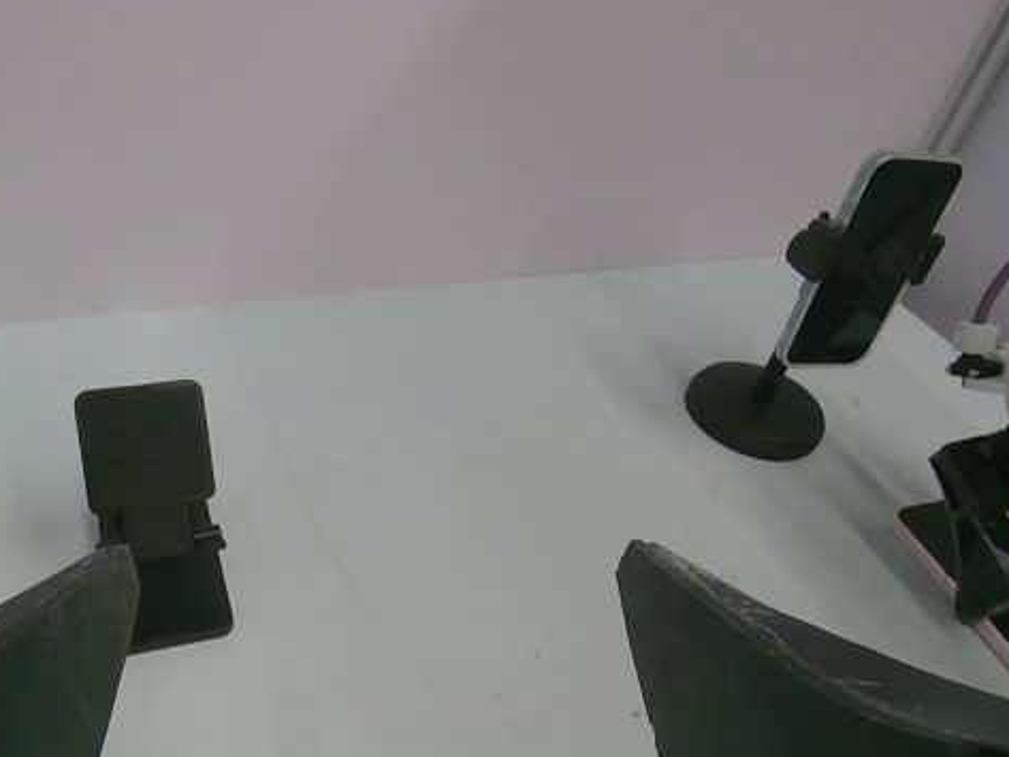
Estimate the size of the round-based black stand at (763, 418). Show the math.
Actual size ≈ 10.9 cm
Edges: (710, 365), (802, 457)
Size in the image = sqrt((802 - 710)^2 + (457 - 365)^2) = 130 px
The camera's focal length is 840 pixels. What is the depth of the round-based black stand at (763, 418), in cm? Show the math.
Depth = focal length * actual size / size in the image = 840 * 10.9 / 130 = 70.4 cm
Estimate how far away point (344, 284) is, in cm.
76.3
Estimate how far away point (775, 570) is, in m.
0.572
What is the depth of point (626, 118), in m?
0.728
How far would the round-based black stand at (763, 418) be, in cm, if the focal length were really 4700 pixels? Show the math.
Depth = focal length * actual size / size in the image = 4700 * 10.9 / 130 = 394.1 cm
